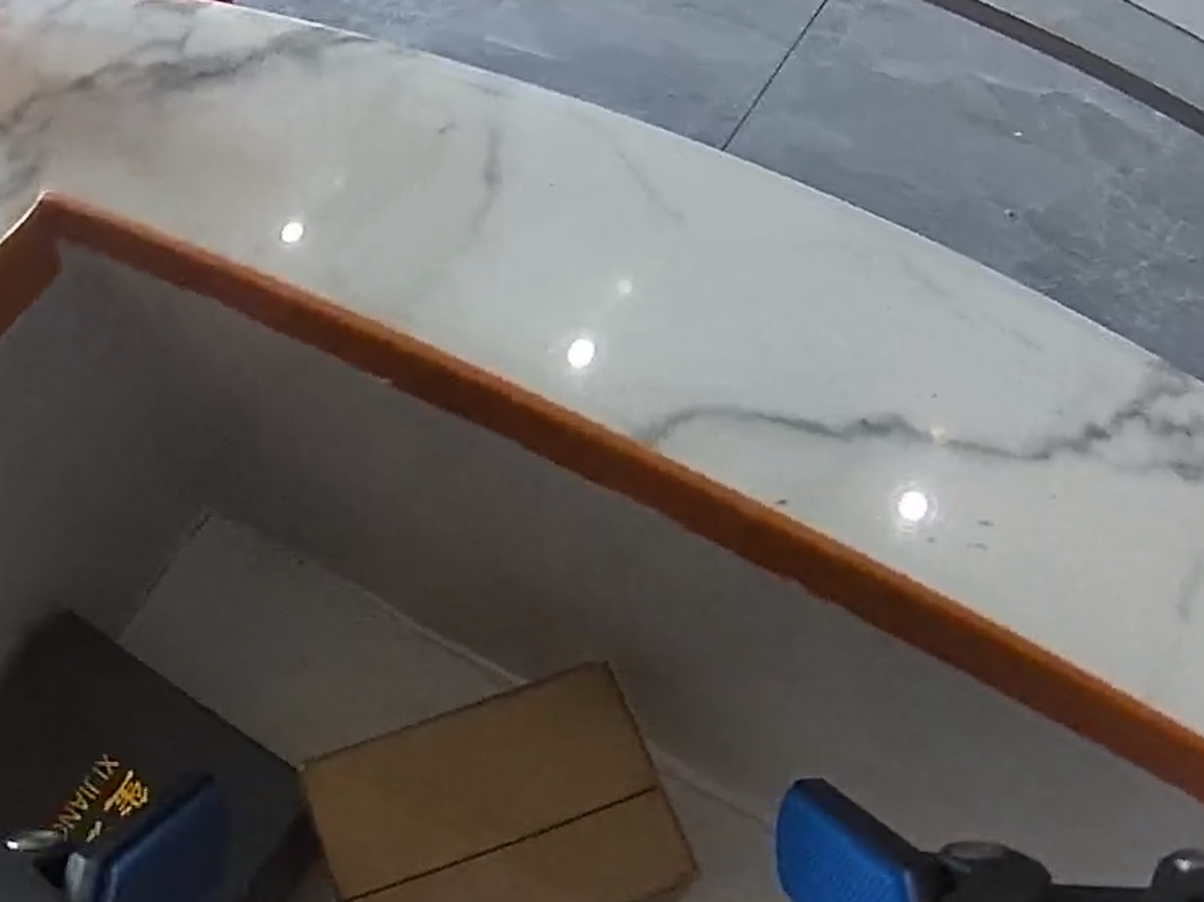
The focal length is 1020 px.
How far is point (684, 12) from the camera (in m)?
0.98
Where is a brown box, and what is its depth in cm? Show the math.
Location: (497, 833)
Opposite edges: (338, 891), (656, 778)
Apparent size = √((656 − 338)² + (891 − 778)²) = 337 px
Actual size ≈ 5.5 cm
Distance = focal length × actual size ÷ apparent size = 1020 × 5.5 ÷ 337 = 16.6 cm
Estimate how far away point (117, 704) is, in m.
0.20
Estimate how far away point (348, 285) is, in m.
0.29
